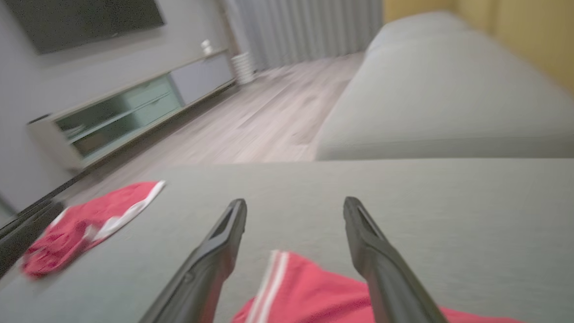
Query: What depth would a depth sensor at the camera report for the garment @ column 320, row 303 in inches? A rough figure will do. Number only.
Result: 7
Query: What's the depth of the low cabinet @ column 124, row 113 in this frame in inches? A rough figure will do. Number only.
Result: 77
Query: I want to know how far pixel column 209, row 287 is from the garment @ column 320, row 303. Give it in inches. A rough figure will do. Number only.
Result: 5
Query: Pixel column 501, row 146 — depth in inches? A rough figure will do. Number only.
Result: 17
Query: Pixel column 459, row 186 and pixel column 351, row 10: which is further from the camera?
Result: pixel column 351, row 10
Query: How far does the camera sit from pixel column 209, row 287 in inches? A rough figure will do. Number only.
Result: 3
